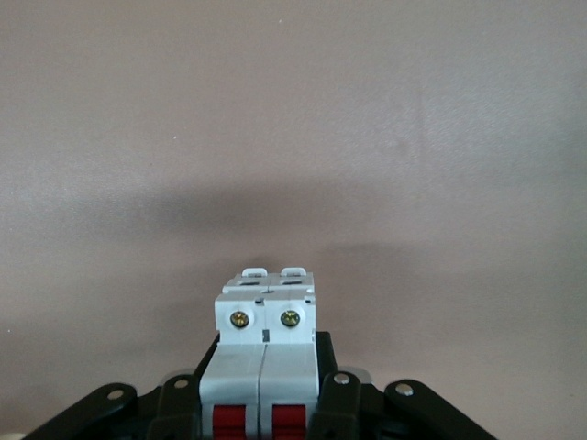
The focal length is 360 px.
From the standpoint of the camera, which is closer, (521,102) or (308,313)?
(308,313)

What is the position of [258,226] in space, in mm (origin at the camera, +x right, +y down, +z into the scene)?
(-22, 3, 212)

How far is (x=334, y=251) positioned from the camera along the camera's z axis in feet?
0.690

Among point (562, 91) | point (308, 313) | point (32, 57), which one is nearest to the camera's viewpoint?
point (308, 313)

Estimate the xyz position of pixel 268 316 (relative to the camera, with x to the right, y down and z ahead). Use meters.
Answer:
(-0.010, 0.034, 0.126)

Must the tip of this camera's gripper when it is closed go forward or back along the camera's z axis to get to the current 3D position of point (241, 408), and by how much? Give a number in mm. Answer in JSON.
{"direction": "back", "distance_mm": 58}

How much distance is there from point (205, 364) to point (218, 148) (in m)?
0.126

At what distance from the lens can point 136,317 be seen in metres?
0.226

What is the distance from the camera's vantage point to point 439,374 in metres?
0.215

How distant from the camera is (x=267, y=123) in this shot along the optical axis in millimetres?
204

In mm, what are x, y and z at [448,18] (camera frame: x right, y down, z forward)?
(82, -109, 189)

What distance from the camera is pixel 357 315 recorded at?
8.43 inches

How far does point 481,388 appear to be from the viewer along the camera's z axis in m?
0.214

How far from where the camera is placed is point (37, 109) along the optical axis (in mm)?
214

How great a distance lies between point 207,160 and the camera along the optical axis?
0.209 m

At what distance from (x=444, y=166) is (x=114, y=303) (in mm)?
219

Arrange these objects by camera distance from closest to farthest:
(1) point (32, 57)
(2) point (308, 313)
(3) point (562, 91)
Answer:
(2) point (308, 313) < (3) point (562, 91) < (1) point (32, 57)

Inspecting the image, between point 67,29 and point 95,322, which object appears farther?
point 95,322

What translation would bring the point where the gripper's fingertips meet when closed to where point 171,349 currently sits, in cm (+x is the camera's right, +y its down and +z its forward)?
(-6.9, 2.3, 6.3)

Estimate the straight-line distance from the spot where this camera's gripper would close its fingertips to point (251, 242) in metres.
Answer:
0.070

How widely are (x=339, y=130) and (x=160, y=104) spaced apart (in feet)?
0.348

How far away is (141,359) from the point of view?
23.0cm

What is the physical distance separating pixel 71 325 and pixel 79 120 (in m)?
0.132

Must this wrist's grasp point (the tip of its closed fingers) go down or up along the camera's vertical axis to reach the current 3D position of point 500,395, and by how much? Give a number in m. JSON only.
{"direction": "down", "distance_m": 0.046}

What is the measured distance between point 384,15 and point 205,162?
0.423ft

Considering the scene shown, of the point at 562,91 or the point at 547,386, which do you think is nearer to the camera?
the point at 562,91

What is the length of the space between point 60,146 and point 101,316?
0.110 metres
